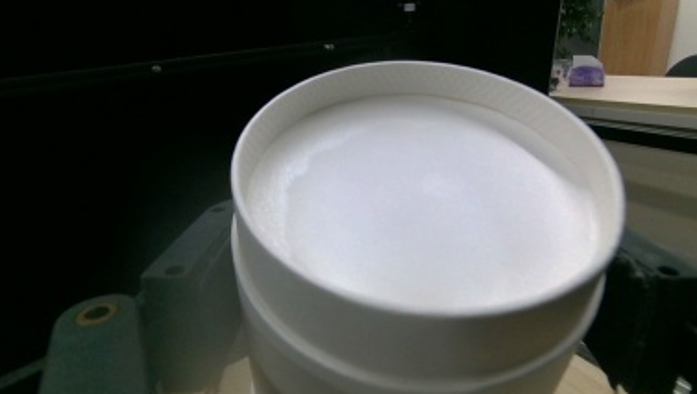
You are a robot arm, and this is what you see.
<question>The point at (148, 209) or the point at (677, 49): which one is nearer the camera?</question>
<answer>the point at (148, 209)</answer>
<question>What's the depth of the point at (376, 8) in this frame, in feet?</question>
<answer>about 4.5 ft</answer>
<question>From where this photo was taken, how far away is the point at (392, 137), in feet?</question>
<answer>about 0.3 ft</answer>
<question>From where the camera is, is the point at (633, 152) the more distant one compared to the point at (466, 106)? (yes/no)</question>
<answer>yes</answer>
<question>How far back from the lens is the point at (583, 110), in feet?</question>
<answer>about 4.8 ft</answer>
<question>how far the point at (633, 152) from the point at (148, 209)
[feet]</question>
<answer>about 5.3 ft</answer>
